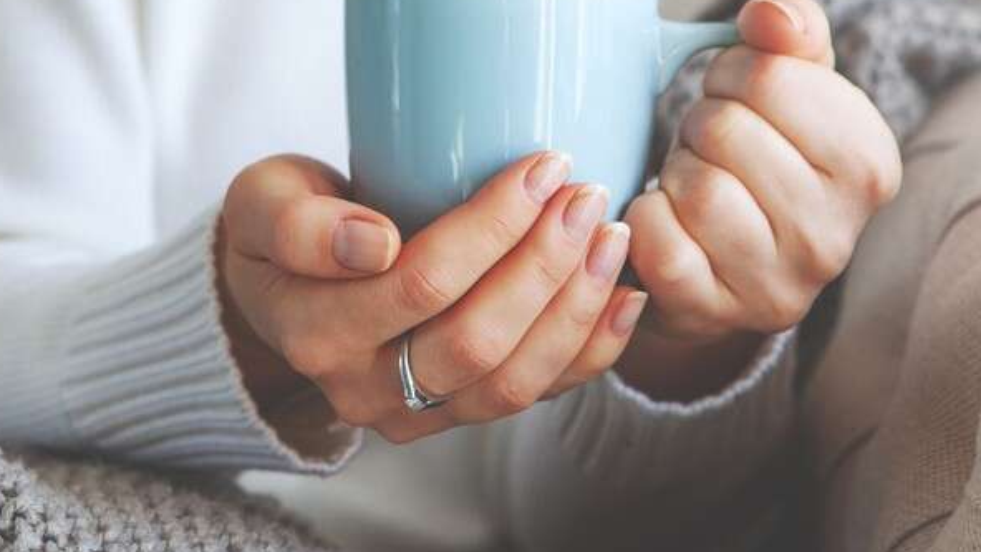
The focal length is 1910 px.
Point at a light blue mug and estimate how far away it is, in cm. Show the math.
Pixel: (501, 73)
Endpoints: (345, 96), (734, 37)
Size in pixels = √((734 − 345)² + (96 − 37)²) = 393 px
Physical size ≈ 10.8 cm
Distance = focal length × physical size ÷ size in pixels = 1910 × 10.8 ÷ 393 = 52.5 cm
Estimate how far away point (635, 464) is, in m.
0.672
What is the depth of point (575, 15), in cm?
51.6
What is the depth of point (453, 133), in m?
0.524
